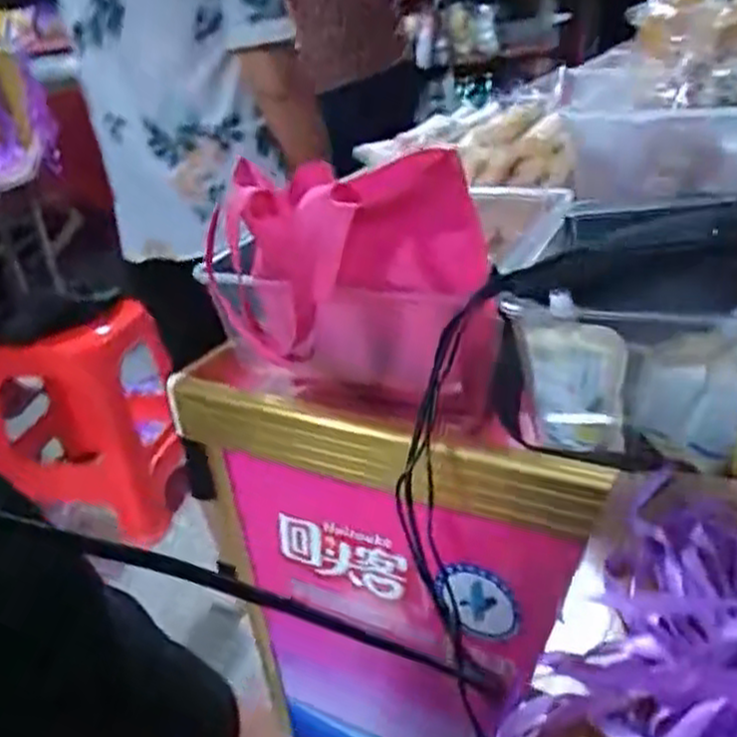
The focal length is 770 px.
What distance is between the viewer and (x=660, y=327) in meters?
0.540

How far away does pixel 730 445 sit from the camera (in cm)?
56.6

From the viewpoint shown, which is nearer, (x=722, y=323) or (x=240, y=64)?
(x=722, y=323)

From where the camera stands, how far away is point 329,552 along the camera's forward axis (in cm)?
80.9

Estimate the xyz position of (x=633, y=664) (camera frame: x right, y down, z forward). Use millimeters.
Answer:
(130, 145, 378)

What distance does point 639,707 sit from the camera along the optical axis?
0.354 metres

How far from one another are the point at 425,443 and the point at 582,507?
129mm

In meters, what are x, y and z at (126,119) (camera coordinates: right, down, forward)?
(-0.360, -0.372, 1.151)

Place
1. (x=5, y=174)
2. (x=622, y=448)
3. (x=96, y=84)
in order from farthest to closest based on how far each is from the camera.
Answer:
(x=5, y=174), (x=96, y=84), (x=622, y=448)

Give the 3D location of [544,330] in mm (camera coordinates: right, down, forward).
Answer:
(136, -30, 599)

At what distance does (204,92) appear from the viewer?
1.078 metres

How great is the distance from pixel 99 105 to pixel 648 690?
113.6 centimetres

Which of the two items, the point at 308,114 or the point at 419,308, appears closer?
the point at 419,308

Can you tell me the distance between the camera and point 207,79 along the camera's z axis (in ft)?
3.510

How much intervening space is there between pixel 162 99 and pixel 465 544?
78.3cm

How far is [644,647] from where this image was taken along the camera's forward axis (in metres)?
0.382

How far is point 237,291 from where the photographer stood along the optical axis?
689mm

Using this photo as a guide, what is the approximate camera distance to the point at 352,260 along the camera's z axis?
25.64 inches

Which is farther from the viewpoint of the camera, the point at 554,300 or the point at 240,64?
the point at 240,64

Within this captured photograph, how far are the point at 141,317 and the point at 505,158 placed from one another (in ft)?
3.901

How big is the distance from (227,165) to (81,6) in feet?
1.063

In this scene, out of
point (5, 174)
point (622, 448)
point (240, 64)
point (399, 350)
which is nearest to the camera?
point (622, 448)

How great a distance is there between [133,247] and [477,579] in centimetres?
80.6
